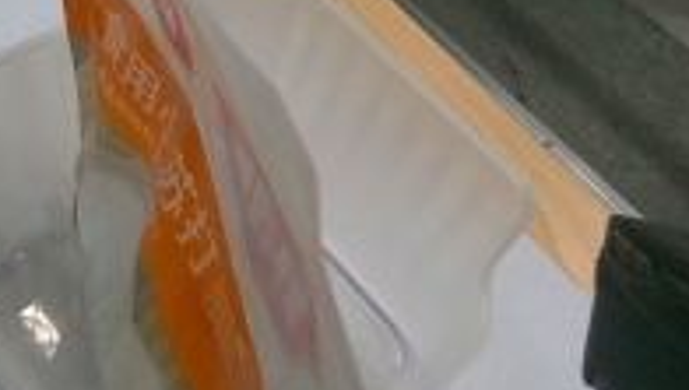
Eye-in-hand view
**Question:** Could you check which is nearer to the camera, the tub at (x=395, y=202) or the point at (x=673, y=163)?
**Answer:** the tub at (x=395, y=202)

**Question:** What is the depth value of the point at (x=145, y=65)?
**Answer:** approximately 16.6 cm

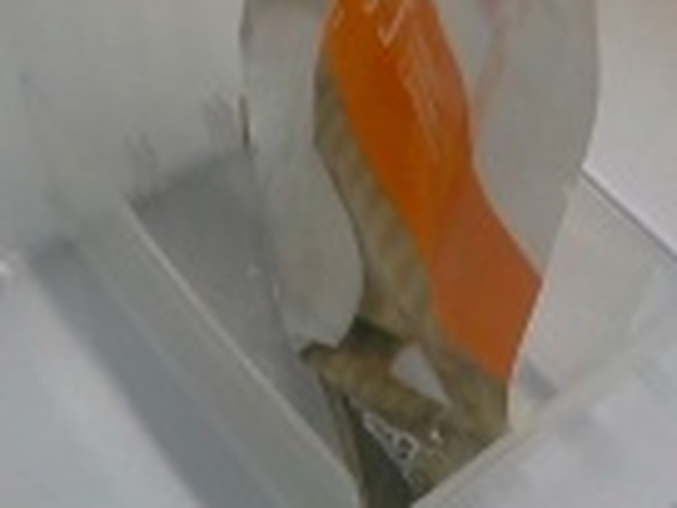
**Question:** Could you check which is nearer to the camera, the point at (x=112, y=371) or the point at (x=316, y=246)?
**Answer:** the point at (x=316, y=246)

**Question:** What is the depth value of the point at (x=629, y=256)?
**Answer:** approximately 30.1 cm

